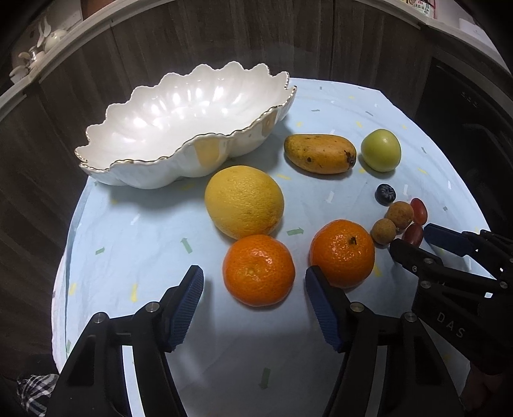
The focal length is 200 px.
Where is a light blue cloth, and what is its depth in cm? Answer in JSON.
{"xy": [127, 251], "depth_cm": 15.3}
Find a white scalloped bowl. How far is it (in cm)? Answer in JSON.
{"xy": [152, 139], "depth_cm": 24.5}
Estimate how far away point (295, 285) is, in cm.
13.1
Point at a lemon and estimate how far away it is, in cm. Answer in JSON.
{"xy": [244, 203], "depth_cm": 12.0}
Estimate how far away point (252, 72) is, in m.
0.25
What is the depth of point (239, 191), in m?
0.12
